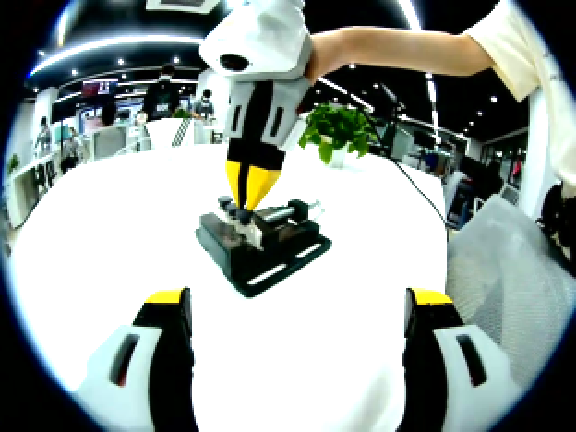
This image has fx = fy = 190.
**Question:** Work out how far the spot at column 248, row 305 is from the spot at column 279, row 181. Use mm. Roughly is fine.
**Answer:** Approx. 392 mm.

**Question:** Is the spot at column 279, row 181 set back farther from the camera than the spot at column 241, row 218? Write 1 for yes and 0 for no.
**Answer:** 1

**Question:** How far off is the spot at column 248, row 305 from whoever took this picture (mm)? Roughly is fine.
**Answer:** Approx. 159 mm.

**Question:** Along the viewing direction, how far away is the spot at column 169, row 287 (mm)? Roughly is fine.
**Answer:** Approx. 152 mm.

